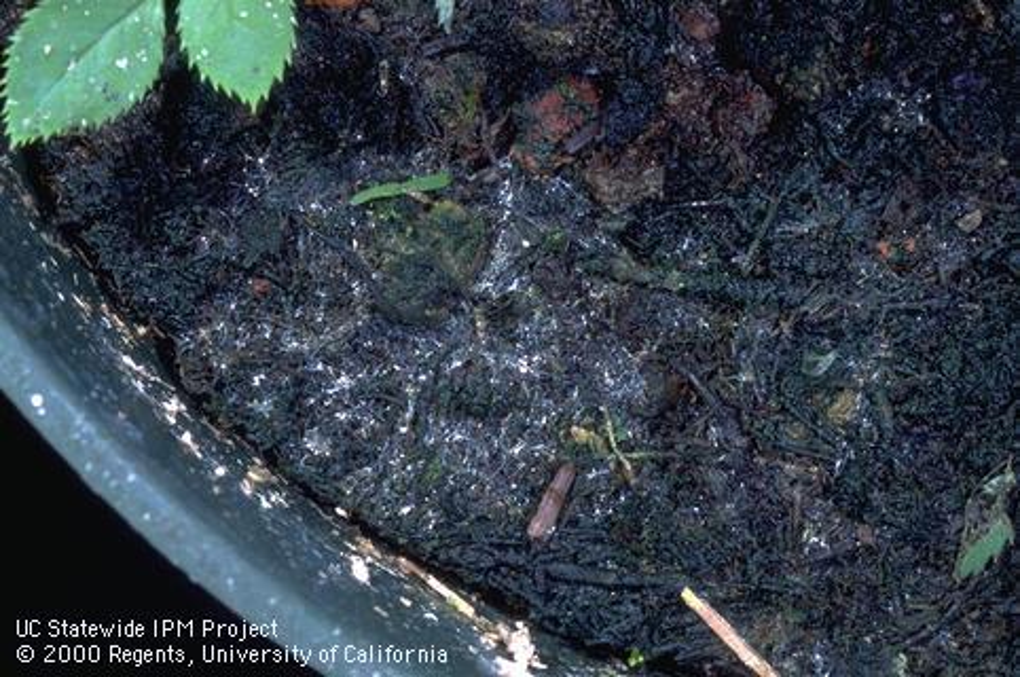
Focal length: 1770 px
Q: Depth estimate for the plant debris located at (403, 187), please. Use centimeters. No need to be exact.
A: 37 centimeters, roughly.
